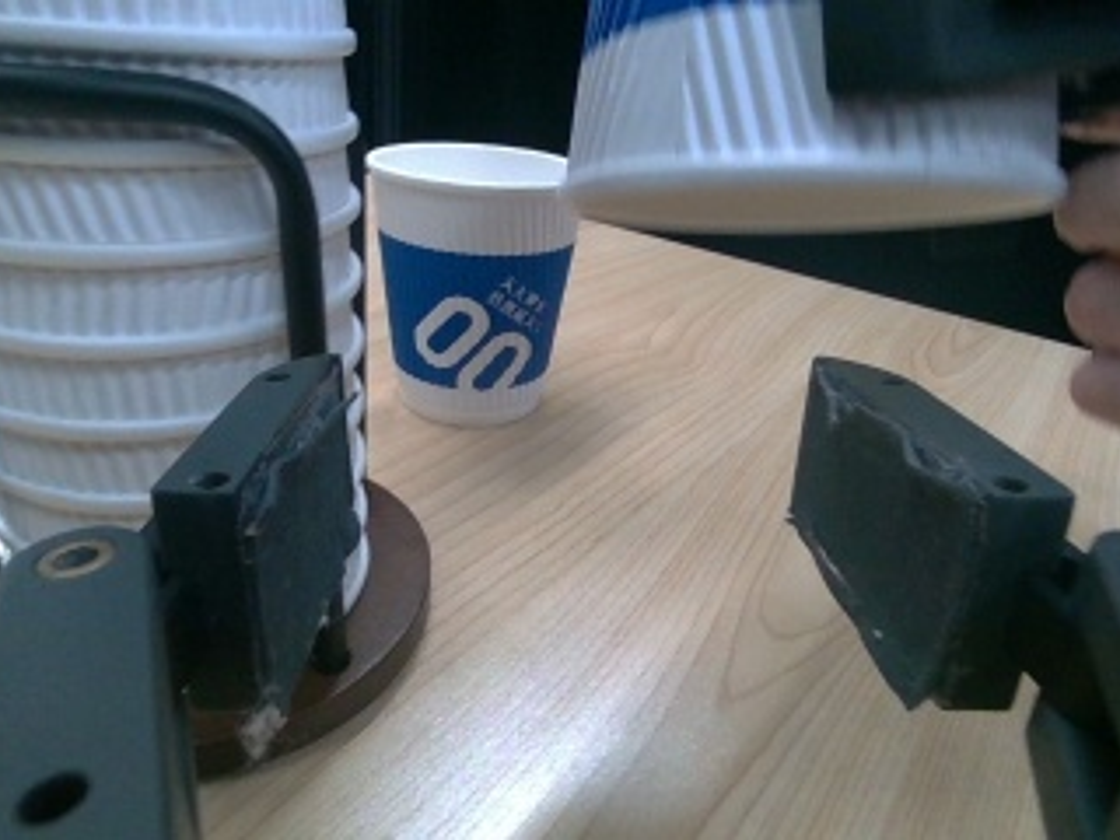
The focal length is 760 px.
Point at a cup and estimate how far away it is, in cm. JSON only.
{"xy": [474, 215], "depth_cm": 23.9}
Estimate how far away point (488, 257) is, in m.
0.248
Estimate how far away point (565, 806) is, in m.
0.152
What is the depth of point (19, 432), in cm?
12.7
